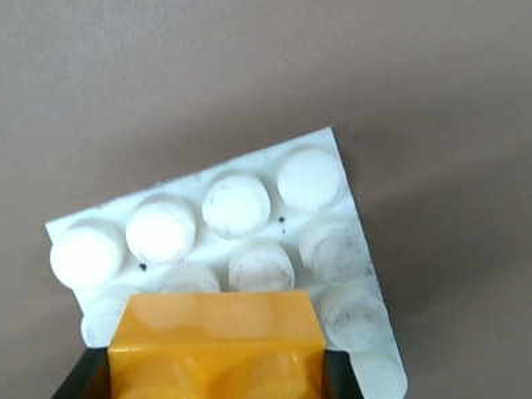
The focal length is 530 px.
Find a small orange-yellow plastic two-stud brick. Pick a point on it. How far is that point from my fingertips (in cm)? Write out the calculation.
Where the fingertips would meet: pixel (216, 374), depth ≈ 16.4 cm
Small orange-yellow plastic two-stud brick: pixel (215, 365), depth ≈ 14.7 cm
Ahead = object depth − fingertip depth = 14.7 − 16.4 = -1.7 cm
Right of the fingertips ≈ 0.1 cm
Down from the fingertips ≈ -0.9 cm
Straight-line distance = √(ahead² + right² + down²) = √((-1.7)² + 0.1² + (-0.9)²) = 1.9 cm
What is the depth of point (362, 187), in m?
0.23
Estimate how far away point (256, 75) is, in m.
0.22
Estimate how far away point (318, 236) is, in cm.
21.4
